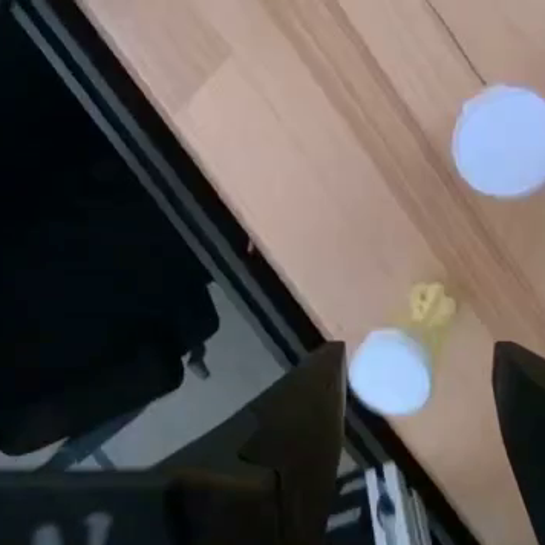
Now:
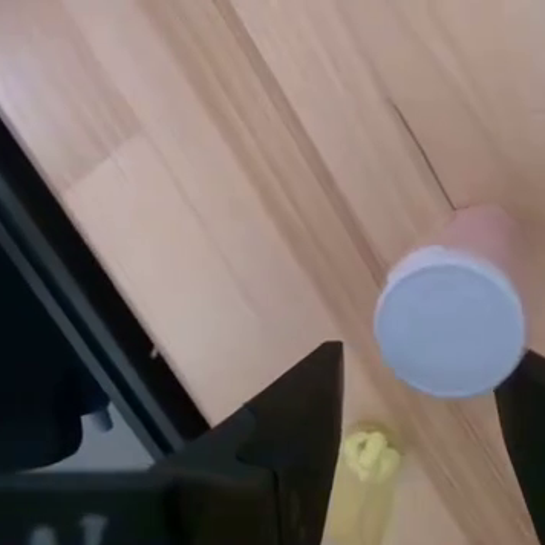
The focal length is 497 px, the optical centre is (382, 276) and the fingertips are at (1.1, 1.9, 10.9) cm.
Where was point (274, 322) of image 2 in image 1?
[349, 206]
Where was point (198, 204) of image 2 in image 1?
[279, 108]
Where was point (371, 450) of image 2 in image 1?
[431, 298]
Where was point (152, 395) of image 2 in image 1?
[258, 284]
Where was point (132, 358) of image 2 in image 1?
[237, 251]
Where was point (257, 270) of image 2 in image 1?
[331, 160]
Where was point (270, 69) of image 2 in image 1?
out of view
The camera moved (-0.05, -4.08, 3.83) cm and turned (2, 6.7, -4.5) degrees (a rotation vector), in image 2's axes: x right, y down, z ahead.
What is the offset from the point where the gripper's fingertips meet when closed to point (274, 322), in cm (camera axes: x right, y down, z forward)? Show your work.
In image 1: (349, 206)
Lens distortion: small
Corrected for the turn = (349, 206) rotated by (-2, -6.7, 4.5) degrees = (295, 218)
Shift in y = 218 - 322 = -104 px
Pixels from centre = 218 - 276 = -58 px
Depth = (focal length * move down - pixels from centre * move ahead) / shift = (497 * (-4.08) - (-58) * 3.83) / (-104) = (-2027.76 - (-222.14)) / (-104) = -1805.62 / (-104) = 17.4 cm
Right of the camera = (x - centre x) * depth / focal length = (274 - 382) * 17.4 / 497 = -3.8 cm
Down from the camera = (y - centre y) * depth / focal length = (322 - 276) * 17.4 / 497 = 1.6 cm
Offset = (right, down, depth) - fingertips = (-3.8, 1.6, 17.4) - (1.1, 1.9, 10.9) = (-4.9, -0.3, 6.5) cm
If I closed now, would that point be between the fingertips? no
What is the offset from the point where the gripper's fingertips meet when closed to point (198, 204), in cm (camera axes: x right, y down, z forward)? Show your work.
In image 1: (279, 108)
Lens distortion: small
Corrected for the turn = (279, 108) rotated by (-2, -6.7, 4.5) degrees = (232, 112)
Shift in y = 112 - 204 = -92 px
Pixels from centre = 112 - 276 = -164 px
Depth = (focal length * move down - pixels from centre * move ahead) / shift = (497 * (-4.08) - (-164) * 3.83) / (-92) = (-2027.76 - (-628.12)) / (-92) = -1399.64 / (-92) = 15.2 cm
Right of the camera = (x - centre x) * depth / focal length = (198 - 382) * 15.2 / 497 = -5.6 cm
Down from the camera = (y - centre y) * depth / focal length = (204 - 276) * 15.2 / 497 = -2.2 cm
Offset = (right, down, depth) - fingertips = (-5.6, -2.2, 15.2) - (1.1, 1.9, 10.9) = (-6.7, -4.1, 4.3) cm
If I closed now, would that point be between the fingertips? no
